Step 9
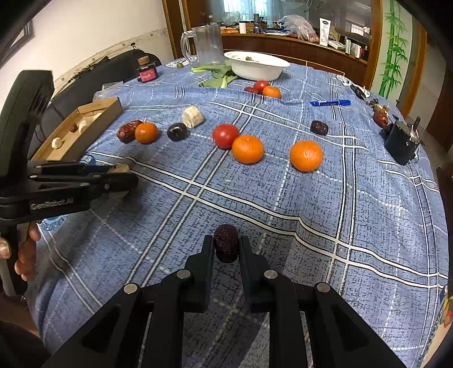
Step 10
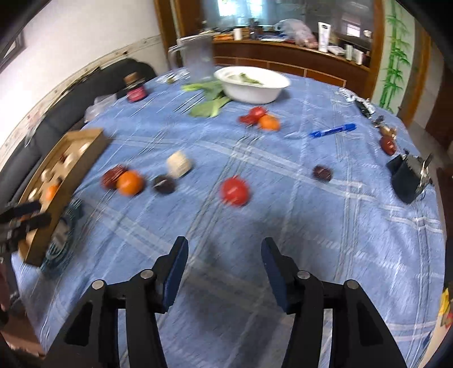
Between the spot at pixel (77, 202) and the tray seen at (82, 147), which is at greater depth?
tray seen at (82, 147)
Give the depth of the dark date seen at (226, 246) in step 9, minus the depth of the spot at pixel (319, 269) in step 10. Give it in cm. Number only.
-2.4
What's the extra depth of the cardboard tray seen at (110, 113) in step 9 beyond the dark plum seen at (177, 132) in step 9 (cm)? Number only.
6.8
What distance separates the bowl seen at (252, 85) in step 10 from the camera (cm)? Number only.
25.0
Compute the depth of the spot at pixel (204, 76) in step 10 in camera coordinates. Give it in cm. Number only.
36.9
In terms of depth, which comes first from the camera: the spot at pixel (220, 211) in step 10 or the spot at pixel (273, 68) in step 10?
spot at pixel (220, 211) in step 10
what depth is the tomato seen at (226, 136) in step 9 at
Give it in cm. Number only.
18.5
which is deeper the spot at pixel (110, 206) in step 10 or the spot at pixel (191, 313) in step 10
spot at pixel (110, 206) in step 10
